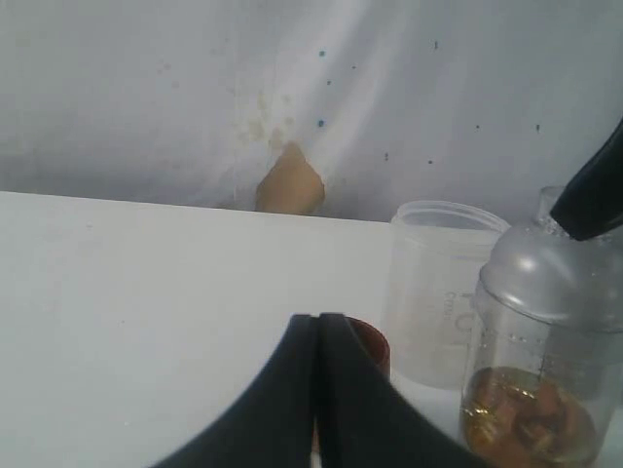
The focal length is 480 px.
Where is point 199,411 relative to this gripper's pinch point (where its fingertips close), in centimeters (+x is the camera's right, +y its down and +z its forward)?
(-9.0, 12.5, 26.2)

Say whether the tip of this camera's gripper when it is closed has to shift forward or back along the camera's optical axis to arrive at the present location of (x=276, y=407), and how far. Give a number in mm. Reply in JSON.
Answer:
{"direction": "back", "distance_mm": 45}

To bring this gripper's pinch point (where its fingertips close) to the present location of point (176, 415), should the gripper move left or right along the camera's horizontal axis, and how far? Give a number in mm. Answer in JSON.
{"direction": "left", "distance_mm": 106}

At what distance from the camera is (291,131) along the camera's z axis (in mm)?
770

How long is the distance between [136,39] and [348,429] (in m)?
0.757

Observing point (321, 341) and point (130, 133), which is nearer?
point (321, 341)

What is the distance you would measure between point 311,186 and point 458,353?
44.5cm

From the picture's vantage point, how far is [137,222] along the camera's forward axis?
27.61 inches

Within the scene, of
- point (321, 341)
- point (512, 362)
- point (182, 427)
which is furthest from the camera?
point (182, 427)

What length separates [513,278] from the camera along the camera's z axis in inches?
11.04

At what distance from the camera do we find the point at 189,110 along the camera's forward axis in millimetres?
763

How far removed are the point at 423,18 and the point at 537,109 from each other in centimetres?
22.5

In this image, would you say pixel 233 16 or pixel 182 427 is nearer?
pixel 182 427

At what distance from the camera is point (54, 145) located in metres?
0.791

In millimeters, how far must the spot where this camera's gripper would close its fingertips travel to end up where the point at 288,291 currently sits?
442

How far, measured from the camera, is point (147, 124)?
30.46 inches

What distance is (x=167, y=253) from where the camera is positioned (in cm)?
62.0

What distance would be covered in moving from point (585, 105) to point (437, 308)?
518mm

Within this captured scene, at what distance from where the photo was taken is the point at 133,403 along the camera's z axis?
385 millimetres

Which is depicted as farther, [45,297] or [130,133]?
[130,133]

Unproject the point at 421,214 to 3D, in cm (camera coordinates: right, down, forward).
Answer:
(10.2, 0.2, 44.6)

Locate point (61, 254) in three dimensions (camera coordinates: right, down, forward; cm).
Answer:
(-30.7, 5.2, 59.6)

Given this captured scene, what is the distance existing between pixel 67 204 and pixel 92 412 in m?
0.453

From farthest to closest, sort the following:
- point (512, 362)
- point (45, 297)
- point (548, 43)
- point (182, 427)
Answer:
point (548, 43) → point (45, 297) → point (182, 427) → point (512, 362)

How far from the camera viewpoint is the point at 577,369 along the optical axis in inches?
9.95

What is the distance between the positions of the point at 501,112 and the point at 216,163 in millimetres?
459

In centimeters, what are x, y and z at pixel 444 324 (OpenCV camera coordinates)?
(11.0, 9.2, 39.8)
